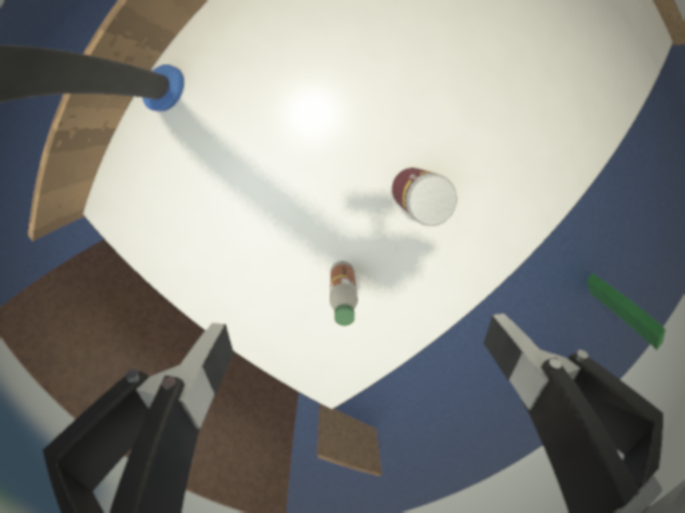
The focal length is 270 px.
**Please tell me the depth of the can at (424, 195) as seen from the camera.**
13.2 inches.

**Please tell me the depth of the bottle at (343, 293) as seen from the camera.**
15.3 inches.

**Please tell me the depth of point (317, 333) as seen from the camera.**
21.8 inches.

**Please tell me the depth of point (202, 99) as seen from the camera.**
14.4 inches.

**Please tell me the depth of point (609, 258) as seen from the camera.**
51.3 inches.

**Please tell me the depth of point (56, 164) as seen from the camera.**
10.2 inches.

